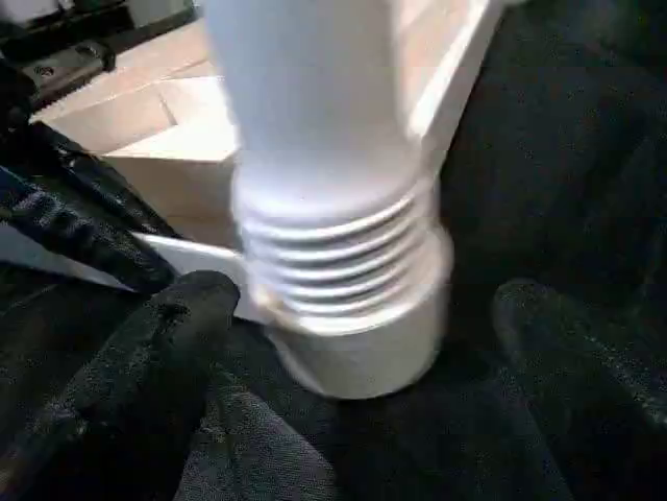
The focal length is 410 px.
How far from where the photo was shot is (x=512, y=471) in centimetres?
12.8

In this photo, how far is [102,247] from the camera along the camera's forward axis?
0.597 feet

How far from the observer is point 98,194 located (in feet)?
0.630

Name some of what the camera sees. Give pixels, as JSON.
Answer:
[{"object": "corner socket", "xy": [364, 344]}]

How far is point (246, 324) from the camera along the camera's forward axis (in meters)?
0.194
